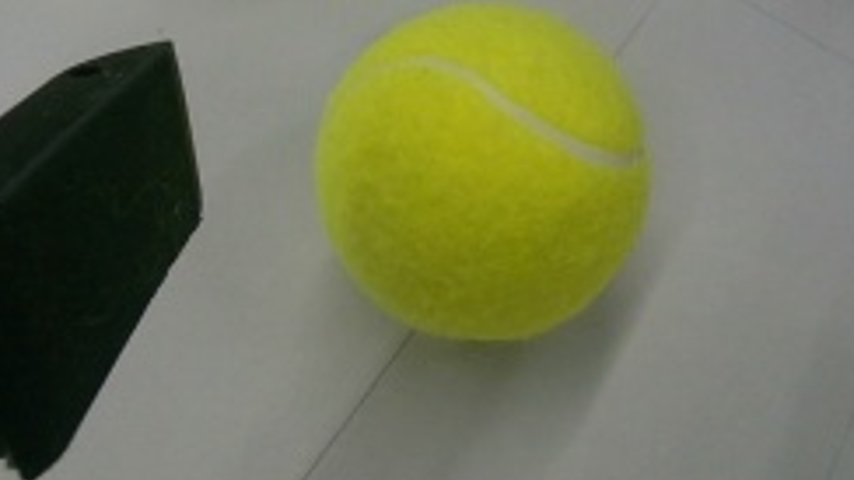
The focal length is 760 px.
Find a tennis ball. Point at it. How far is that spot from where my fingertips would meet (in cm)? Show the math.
Where the fingertips would meet: at (533, 107), depth ≈ 10.8 cm
Tennis ball: at (481, 166), depth ≈ 12.3 cm
Ahead = object depth − fingertip depth = 12.3 − 10.8 = 1.5 cm
Right of the fingertips ≈ -0.8 cm
Down from the fingertips ≈ 0.9 cm
Distance = √(ahead² + right² + down²) = √(1.5² + (-0.8)² + 0.9²) = 1.9 cm
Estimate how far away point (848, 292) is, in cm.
18.4
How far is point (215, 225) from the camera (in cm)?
17.7
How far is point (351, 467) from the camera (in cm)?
15.4
